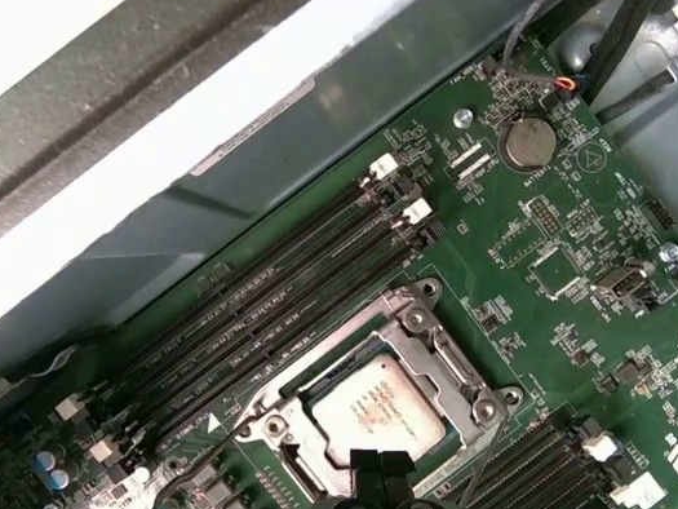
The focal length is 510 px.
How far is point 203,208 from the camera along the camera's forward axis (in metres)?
0.129

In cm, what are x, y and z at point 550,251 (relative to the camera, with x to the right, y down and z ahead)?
(8.6, -0.1, 20.6)

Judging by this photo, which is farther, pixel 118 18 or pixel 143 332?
pixel 143 332

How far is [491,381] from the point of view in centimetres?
20.7

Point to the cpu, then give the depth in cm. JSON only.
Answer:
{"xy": [375, 406], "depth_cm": 19.9}

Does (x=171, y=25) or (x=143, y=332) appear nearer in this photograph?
(x=171, y=25)

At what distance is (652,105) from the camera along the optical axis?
0.220 m

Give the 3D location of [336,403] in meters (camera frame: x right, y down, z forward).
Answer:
(-0.001, 0.058, 0.199)

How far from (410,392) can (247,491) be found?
7.8 cm

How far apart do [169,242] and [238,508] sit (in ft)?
0.397

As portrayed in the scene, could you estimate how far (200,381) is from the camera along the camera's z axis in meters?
0.203

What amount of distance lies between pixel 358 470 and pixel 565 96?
0.503 ft

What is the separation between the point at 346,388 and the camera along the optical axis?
19.8cm

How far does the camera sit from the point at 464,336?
0.678 ft

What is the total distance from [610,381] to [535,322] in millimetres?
39

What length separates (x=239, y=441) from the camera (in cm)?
20.6

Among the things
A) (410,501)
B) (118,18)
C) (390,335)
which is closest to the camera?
(118,18)

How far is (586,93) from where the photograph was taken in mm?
216
